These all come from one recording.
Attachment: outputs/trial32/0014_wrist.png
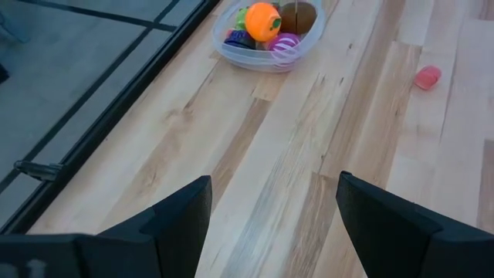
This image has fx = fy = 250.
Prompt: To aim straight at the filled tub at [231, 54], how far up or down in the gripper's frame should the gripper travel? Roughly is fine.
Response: Up 0.05 meters.

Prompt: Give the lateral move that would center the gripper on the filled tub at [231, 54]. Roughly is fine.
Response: Left 0.04 meters.

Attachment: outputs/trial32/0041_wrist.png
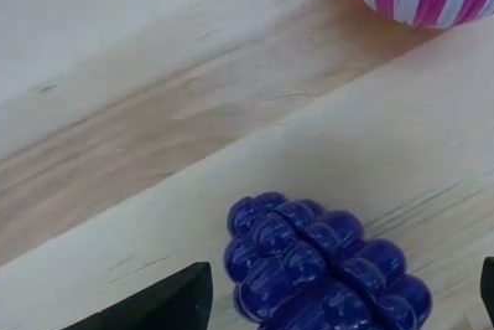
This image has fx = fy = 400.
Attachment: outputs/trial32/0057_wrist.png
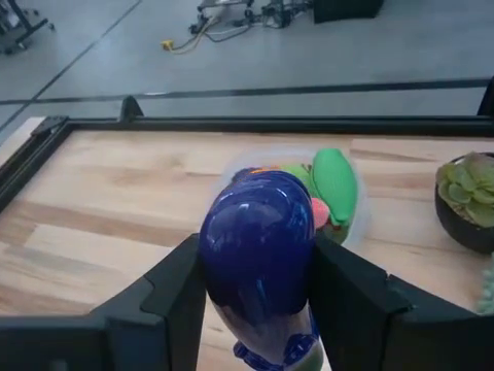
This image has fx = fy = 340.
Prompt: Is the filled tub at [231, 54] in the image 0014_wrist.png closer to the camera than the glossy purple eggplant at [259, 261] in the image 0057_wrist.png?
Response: No.

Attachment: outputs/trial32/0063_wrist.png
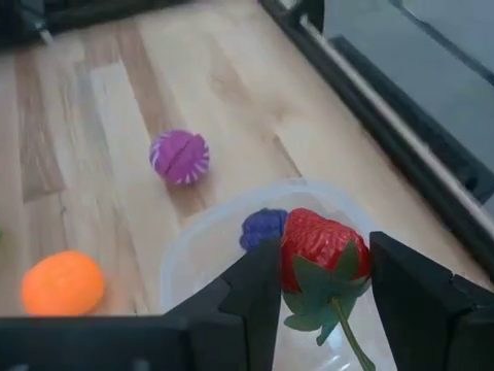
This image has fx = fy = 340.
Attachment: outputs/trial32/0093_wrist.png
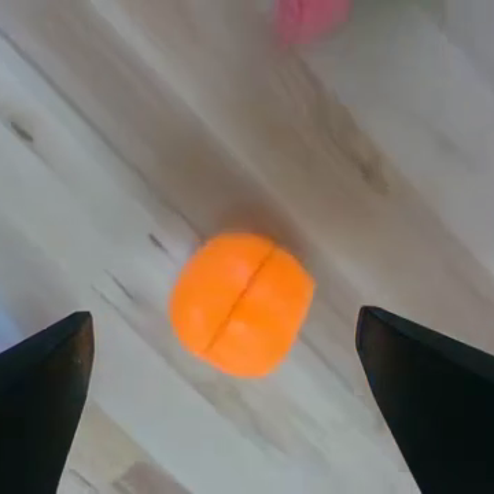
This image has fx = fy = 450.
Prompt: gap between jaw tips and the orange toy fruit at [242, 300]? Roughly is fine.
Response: 0.04 meters.

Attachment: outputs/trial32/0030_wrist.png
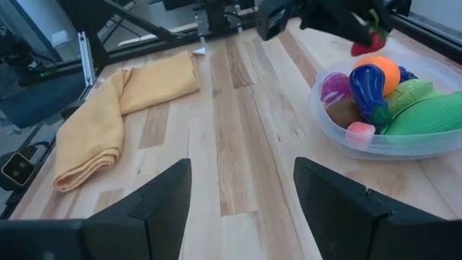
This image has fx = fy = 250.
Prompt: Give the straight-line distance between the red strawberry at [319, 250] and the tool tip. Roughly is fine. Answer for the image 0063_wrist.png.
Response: 0.01 meters.

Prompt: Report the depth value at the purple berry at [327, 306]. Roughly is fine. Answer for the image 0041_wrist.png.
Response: 0.10 meters.

